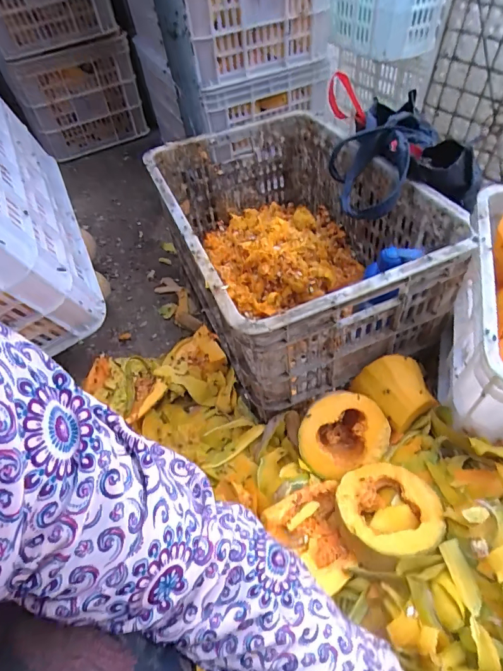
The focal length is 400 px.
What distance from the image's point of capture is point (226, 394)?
0.73 m

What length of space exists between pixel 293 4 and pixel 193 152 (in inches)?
18.43

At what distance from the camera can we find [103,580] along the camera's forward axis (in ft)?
0.57

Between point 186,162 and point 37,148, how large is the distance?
0.31 meters

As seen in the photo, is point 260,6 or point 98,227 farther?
point 98,227

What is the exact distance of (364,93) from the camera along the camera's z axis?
4.394ft

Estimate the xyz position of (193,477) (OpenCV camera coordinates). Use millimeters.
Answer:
(-36, 87, 249)

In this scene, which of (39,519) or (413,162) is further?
(413,162)

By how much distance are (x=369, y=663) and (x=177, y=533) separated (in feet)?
0.47

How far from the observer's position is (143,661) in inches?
7.73

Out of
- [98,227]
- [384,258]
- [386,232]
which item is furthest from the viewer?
[98,227]

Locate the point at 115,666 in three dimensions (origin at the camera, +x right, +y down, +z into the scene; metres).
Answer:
(-0.063, 0.153, 0.187)

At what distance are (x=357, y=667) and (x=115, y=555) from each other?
0.16 meters

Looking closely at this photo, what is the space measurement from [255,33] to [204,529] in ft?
3.65

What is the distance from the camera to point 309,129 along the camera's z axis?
0.88 m

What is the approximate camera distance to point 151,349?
2.788 feet

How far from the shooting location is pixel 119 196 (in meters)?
1.27

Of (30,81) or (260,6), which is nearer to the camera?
(260,6)

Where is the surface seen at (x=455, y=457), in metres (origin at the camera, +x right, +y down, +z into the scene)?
(0.271, 0.161, 0.535)

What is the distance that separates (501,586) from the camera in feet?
1.29

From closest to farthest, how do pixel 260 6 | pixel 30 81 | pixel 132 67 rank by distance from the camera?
pixel 260 6 → pixel 30 81 → pixel 132 67

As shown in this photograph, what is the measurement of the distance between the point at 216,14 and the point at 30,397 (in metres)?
1.09

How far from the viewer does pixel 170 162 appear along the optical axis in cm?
83.3
